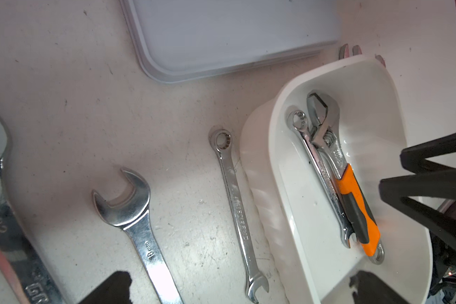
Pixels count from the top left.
(1) How far forward, along the gripper's axis, is the small wrench @ (256,278) from the tips of the jaws? Report lengths in inches. Roughly is fine.
Solution: 3 in
(2) Do I correct left or right to get aligned with the small wrench @ (256,278)?
Solution: right
